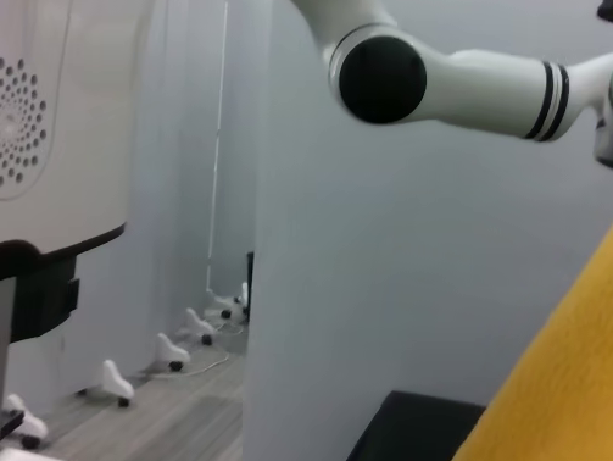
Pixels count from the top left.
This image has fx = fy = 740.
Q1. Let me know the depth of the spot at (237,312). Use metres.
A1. 3.228 metres

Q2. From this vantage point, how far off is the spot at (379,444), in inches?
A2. 26.0 inches

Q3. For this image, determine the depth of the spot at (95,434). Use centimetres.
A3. 212.7 centimetres

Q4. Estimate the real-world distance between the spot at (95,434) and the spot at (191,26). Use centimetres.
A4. 146.0 centimetres

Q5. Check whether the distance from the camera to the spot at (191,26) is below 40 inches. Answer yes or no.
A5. no

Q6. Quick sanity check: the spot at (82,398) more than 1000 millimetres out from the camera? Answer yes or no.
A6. yes

